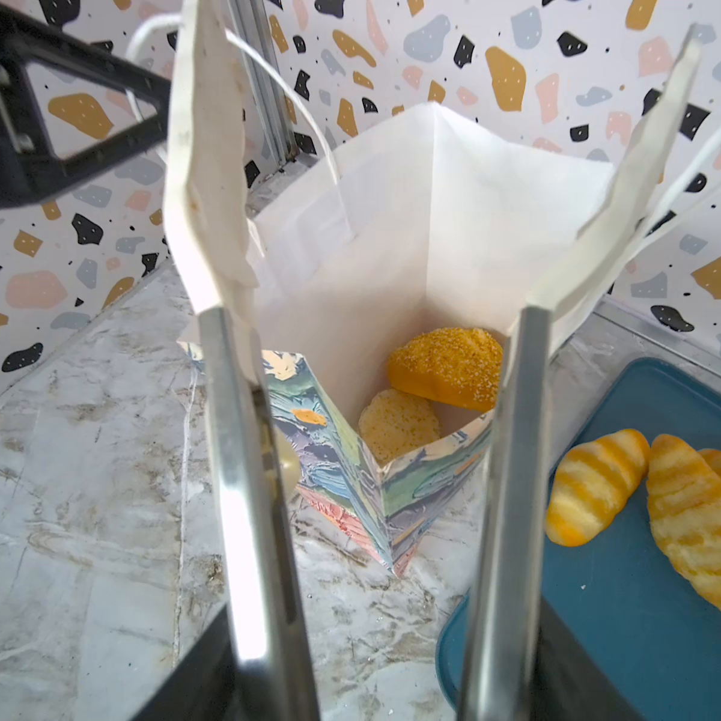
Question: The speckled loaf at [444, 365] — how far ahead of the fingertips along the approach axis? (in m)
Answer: 0.237

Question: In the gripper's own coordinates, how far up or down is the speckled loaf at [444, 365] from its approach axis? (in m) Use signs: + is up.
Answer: -0.071

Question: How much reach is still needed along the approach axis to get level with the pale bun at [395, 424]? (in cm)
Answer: 26.4

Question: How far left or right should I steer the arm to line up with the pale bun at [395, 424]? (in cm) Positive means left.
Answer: -1.3

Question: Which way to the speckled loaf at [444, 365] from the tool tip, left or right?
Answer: right

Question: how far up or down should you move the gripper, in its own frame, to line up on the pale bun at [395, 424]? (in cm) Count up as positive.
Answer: -14.6

